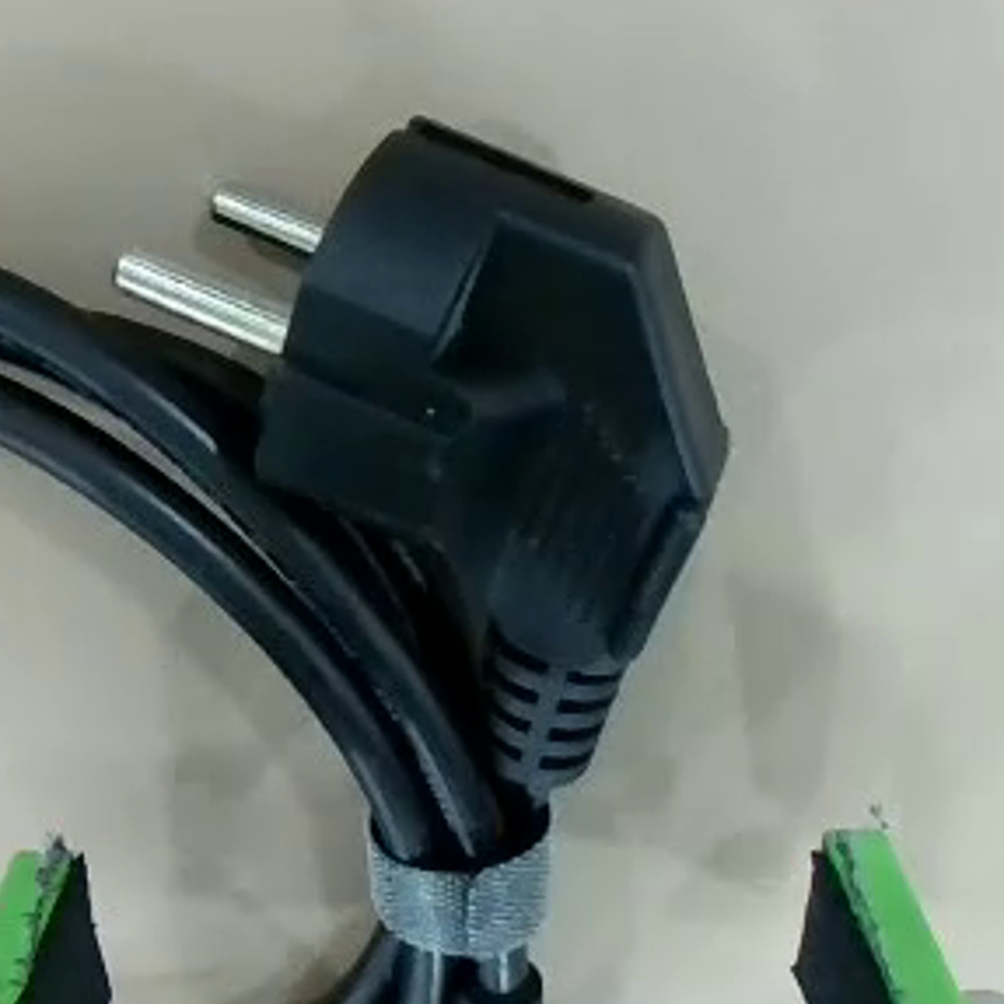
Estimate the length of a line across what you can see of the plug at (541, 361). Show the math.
Physical size: about 3.4 cm
Edge pixels: (350, 516), (671, 257)
Apparent size = sqrt((671 - 350)^2 + (516 - 257)^2) = 412 px
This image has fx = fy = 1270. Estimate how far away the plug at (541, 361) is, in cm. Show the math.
Depth = focal length * physical size / apparent size = 1270 * 3.4 / 412 = 10.5 cm
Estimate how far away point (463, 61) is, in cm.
11.5
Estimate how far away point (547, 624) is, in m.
0.115
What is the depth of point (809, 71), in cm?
11.4
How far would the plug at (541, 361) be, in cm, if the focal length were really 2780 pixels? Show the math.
Depth = focal length * physical size / apparent size = 2780 * 3.4 / 412 = 22.9 cm
